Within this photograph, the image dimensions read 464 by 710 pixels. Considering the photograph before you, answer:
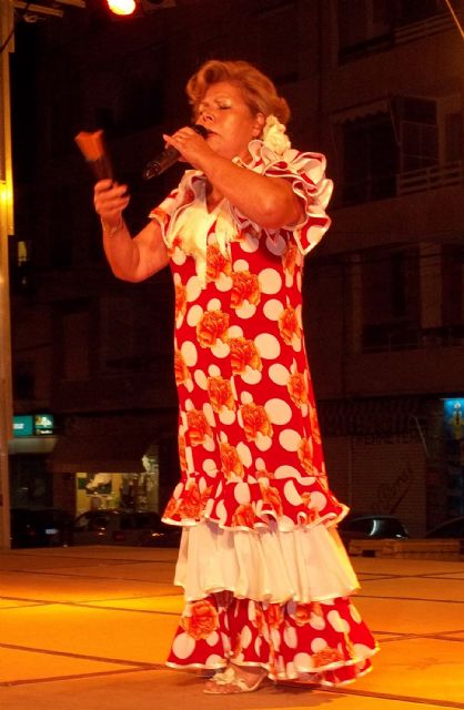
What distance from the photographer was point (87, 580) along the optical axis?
28.7ft

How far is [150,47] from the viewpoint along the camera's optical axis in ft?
119

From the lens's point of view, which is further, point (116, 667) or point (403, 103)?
point (403, 103)

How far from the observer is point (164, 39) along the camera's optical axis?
35.5 metres

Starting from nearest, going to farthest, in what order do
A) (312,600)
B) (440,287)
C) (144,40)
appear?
(312,600) < (440,287) < (144,40)

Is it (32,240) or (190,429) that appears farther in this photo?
(32,240)

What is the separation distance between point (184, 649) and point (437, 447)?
24763mm

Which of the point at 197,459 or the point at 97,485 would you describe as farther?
the point at 97,485

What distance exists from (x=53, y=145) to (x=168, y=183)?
560 centimetres

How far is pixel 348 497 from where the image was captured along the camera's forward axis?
99.6 ft

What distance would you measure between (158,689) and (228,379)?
94 cm

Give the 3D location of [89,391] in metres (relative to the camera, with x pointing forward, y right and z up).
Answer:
(37.47, -3.60, -0.91)

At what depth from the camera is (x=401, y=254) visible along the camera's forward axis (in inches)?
1135

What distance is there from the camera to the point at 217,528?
428 centimetres

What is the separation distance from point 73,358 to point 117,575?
2936cm

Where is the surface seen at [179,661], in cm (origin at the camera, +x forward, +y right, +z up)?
(436, -16, -90)

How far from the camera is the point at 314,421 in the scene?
440 cm

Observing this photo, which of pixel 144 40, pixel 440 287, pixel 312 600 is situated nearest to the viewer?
pixel 312 600

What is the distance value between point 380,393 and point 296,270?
24931mm

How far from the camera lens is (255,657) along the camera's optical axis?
167 inches

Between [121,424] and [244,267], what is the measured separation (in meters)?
32.0

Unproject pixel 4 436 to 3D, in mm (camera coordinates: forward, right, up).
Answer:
(14453, -2211, -794)

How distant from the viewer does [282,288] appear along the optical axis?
436 cm
